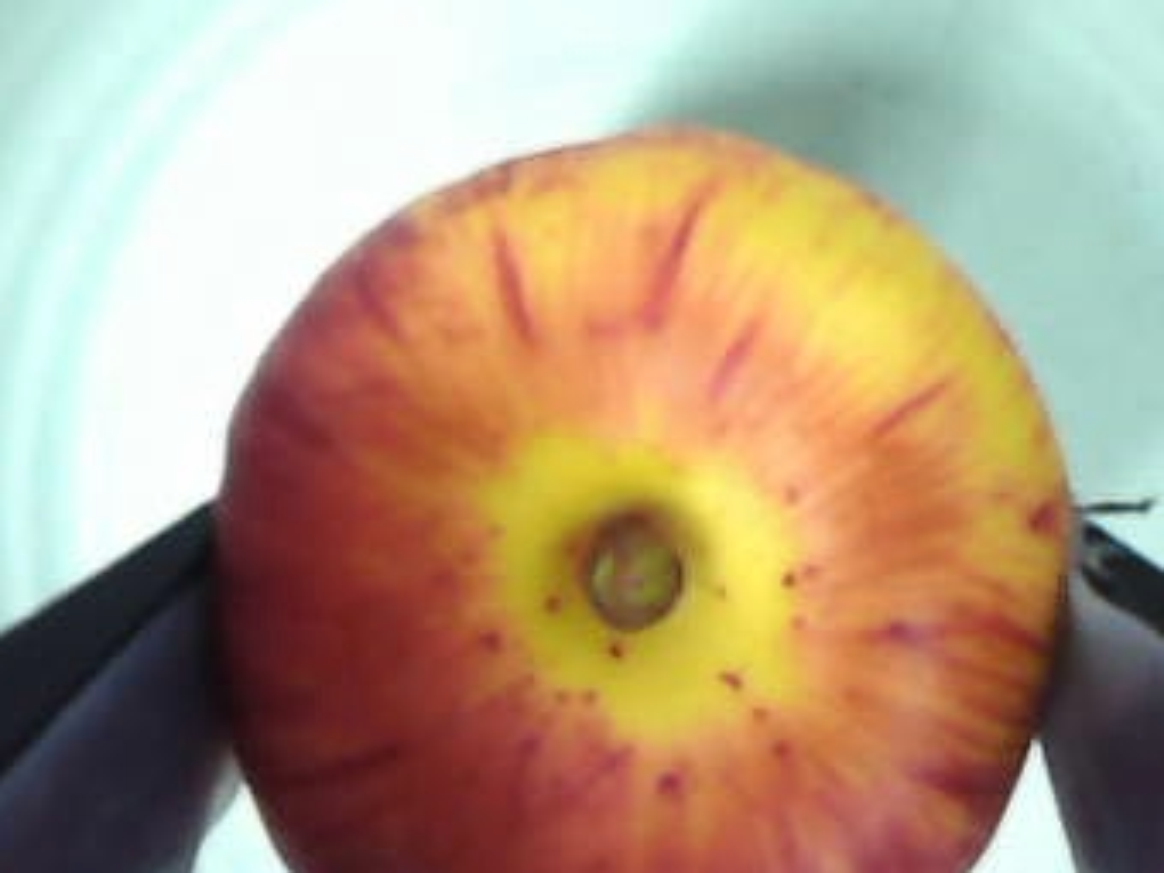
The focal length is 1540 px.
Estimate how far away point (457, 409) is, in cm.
10.6
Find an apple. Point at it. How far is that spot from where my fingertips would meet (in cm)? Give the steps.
Where the fingertips would meet: pixel (641, 539), depth: about 13.4 cm
Apple: pixel (641, 535), depth: about 10.7 cm
Ahead = object depth - fingertip depth = 10.7 - 13.4 = -2.7 cm
Right of the fingertips: about 0.0 cm
Down from the fingertips: about -0.5 cm
Distance = sqrt(ahead^2 + right^2 + down^2) = sqrt((-2.7)^2 + 0.0^2 + (-0.5)^2) = 2.7 cm
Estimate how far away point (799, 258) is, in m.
0.110
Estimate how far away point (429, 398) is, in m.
0.106
